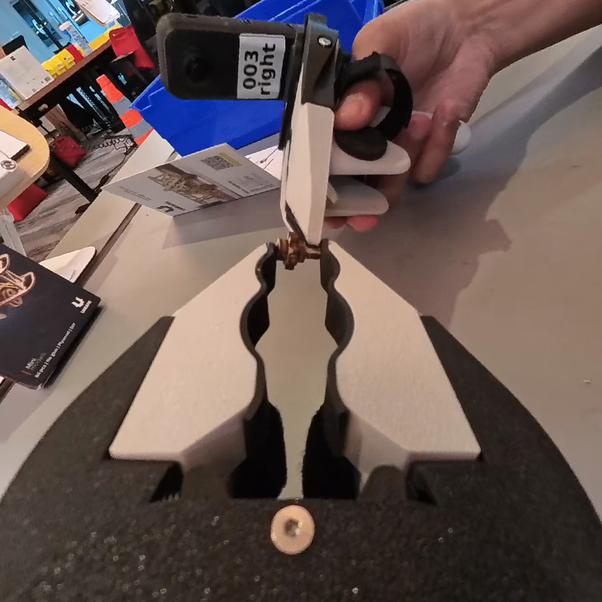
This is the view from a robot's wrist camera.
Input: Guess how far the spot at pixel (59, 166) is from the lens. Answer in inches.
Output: 96.9 in
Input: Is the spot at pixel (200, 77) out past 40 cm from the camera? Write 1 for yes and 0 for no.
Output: 0
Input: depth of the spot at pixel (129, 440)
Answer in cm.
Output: 6.7 cm
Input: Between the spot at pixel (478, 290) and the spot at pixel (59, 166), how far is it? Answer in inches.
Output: 120.7 in
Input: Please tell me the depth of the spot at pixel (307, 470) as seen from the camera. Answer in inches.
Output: 6.7 in
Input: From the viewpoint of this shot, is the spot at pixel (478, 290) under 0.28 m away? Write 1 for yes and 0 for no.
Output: 1
